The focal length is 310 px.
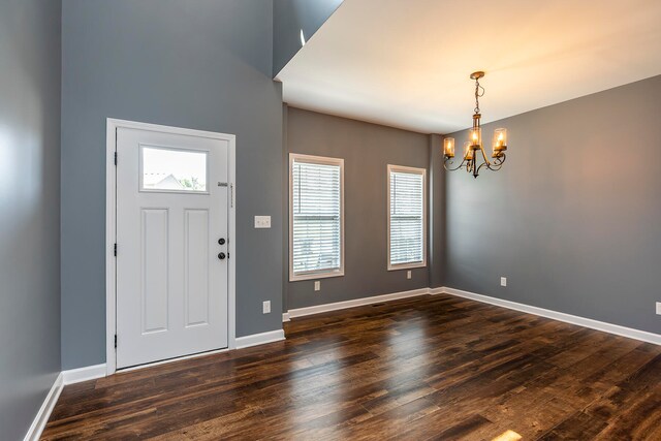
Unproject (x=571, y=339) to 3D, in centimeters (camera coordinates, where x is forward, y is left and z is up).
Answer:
(333, -257, -127)

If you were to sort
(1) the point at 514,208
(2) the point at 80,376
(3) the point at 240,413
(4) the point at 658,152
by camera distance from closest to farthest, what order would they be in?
(3) the point at 240,413, (2) the point at 80,376, (4) the point at 658,152, (1) the point at 514,208

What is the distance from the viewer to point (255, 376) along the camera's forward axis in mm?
2557

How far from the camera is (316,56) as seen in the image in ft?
9.36

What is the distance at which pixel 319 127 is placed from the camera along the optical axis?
4301 mm

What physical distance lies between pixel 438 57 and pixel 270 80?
5.51 ft

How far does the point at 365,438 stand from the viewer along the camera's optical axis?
182cm

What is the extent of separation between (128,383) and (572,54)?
15.1 feet

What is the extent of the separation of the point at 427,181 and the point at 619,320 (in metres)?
3.04

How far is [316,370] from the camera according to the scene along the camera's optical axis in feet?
8.68

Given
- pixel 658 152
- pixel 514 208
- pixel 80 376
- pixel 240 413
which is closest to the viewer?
pixel 240 413

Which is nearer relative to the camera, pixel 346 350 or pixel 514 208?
pixel 346 350

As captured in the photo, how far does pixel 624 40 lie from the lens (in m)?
2.54

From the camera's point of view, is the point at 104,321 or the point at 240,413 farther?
the point at 104,321

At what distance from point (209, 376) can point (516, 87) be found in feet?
13.8

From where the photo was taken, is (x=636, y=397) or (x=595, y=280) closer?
(x=636, y=397)

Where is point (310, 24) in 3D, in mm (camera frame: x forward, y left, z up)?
(2590, 167, 1629)

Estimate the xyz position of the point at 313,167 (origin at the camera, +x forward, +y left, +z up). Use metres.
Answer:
(4.27, 0.23, 0.72)

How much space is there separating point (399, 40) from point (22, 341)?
3223mm

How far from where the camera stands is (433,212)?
211 inches

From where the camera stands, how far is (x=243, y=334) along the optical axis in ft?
10.3

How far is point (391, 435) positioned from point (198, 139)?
2807 millimetres

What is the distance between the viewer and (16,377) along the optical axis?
1605mm
